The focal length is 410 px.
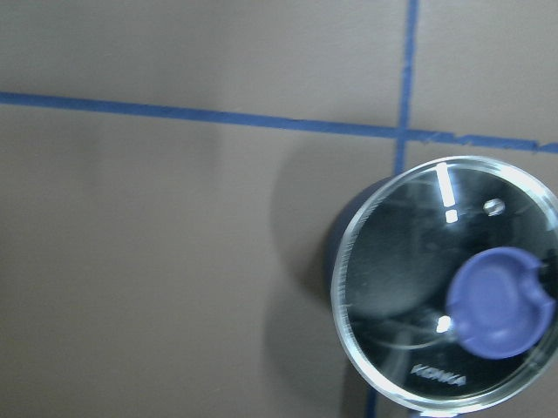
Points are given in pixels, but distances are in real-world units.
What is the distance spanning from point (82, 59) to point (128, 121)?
0.064m

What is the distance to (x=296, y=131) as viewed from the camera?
14.00 inches

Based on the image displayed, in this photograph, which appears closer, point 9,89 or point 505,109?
point 9,89

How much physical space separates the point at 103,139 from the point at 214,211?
0.367ft

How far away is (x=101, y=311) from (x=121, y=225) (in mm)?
77

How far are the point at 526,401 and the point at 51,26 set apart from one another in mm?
541

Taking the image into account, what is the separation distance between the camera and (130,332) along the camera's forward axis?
352mm

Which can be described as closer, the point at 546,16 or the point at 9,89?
the point at 9,89

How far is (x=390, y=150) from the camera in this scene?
1.186 feet

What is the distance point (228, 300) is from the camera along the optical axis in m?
0.356

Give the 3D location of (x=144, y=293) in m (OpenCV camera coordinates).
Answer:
(-0.117, 0.072, 0.351)

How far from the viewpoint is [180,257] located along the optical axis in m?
0.352

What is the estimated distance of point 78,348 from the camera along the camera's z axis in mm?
349

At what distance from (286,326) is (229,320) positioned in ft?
0.165

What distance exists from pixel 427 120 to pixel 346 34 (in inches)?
4.12

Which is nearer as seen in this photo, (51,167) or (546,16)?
(51,167)

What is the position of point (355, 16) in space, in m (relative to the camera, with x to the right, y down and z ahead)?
(0.067, -0.171, 0.355)

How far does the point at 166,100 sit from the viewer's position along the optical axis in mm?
347

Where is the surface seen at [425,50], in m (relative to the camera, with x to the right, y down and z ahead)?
(0.130, -0.143, 0.360)

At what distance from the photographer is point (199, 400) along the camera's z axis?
357 millimetres

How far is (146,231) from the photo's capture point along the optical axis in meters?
0.350
